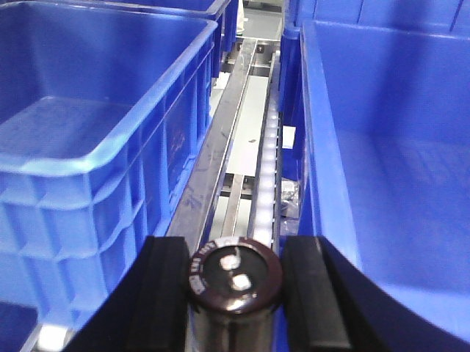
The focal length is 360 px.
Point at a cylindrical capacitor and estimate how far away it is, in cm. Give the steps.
Pixel: (236, 273)
Endpoints: (191, 294), (280, 294)
Apparent span = 280 - 191 = 89 px
True span ≈ 2.3 cm
Distance = focal length * true span / apparent span = 360 * 2.3 / 89 = 9.3 cm
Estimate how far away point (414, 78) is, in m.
0.55
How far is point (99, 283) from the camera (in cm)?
27.4
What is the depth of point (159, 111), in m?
0.33
